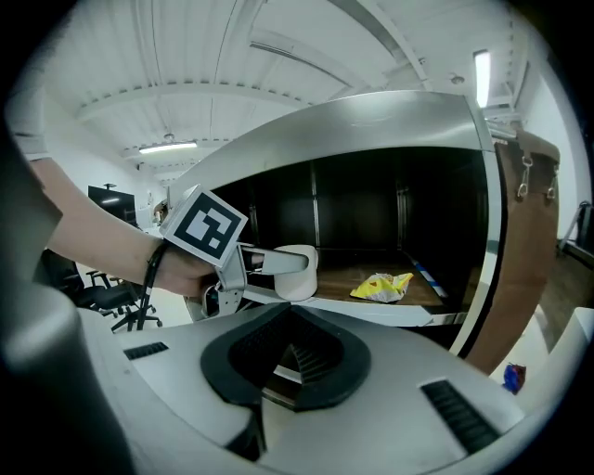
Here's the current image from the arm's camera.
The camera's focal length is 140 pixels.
pixel of the cup - [302, 277]
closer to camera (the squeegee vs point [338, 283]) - No squeegee visible
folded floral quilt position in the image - Not in the image
pixel of the yellow wrapper - [382, 286]
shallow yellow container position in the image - Not visible
